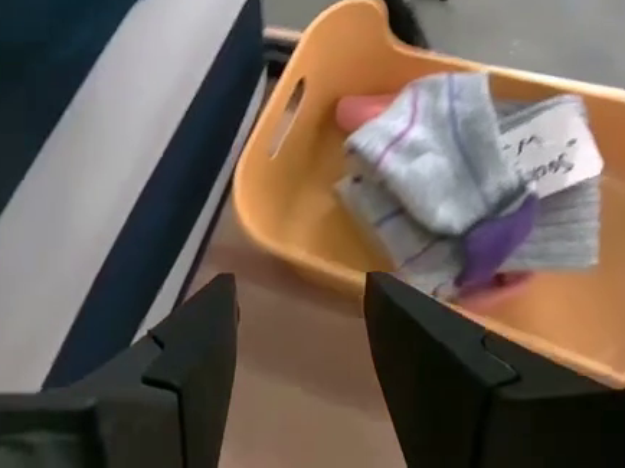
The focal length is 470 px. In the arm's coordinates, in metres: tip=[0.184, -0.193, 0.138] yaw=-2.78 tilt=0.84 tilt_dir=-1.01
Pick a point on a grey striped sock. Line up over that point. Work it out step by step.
Grey striped sock: pixel (471, 179)
Going straight down, the gripper lands at: (344, 369)
Gap right in the image ~ 0.063 m
Gap up in the image ~ 0.071 m
Image right, in the arm's axes = (cos(yaw), sin(yaw)) = (cos(-2.78), sin(-2.78)) = (-0.935, -0.354)
Image up, in the arm's axes = (-sin(yaw), cos(yaw)) = (0.354, -0.935)
Move = gap right * image right + gap up * image up = 0.063 * (-0.935, -0.354) + 0.071 * (0.354, -0.935) = (-0.034, -0.089) m
New position = tip + move = (0.184, -0.193) + (-0.034, -0.089) = (0.150, -0.282) m
Distance to move = sqrt((-0.034)**2 + (-0.089)**2) = 0.095 m
Lined up to begin with (within 0.02 m)? 0.095 >= 0.02, so no
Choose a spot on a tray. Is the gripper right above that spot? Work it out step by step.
Tray: pixel (297, 223)
Going straight down, the gripper lands at: (344, 369)
Gap right in the image ~ -0.021 m
Gap up in the image ~ 0.081 m
Image right, in the arm's axes = (cos(yaw), sin(yaw)) = (cos(-2.78), sin(-2.78)) = (-0.935, -0.354)
Image up, in the arm's axes = (-sin(yaw), cos(yaw)) = (0.354, -0.935)
Move = gap right * image right + gap up * image up = -0.021 * (-0.935, -0.354) + 0.081 * (0.354, -0.935) = (0.048, -0.068) m
New position = tip + move = (0.184, -0.193) + (0.048, -0.068) = (0.232, -0.261) m
Distance to move = sqrt(0.048**2 + (-0.068)**2) = 0.083 m
Lined up (within 0.02 m)? 0.083 >= 0.02, so no
